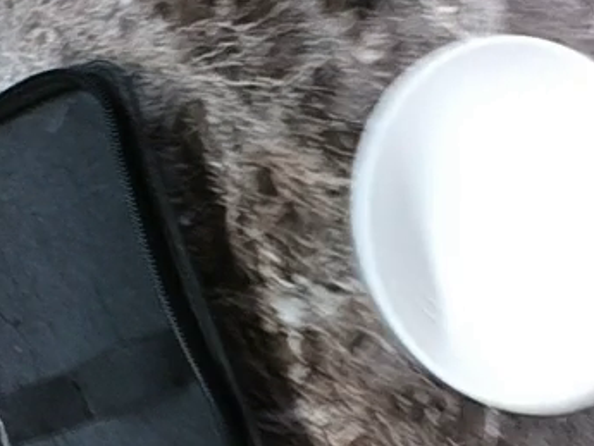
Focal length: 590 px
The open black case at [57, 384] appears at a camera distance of 18.4 cm.
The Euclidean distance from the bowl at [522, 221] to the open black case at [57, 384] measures 15.9 cm.
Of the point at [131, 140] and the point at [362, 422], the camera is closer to the point at [131, 140].
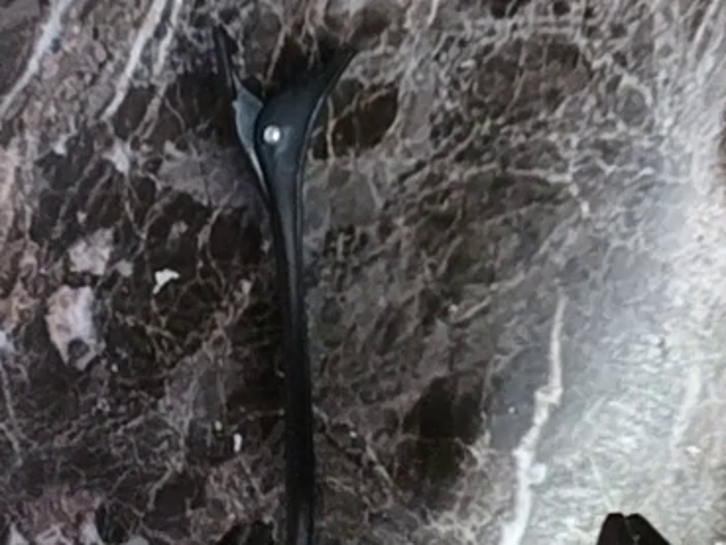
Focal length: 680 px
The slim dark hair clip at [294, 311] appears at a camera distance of 12.7 cm.
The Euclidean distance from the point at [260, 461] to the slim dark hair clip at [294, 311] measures 3.2 cm.
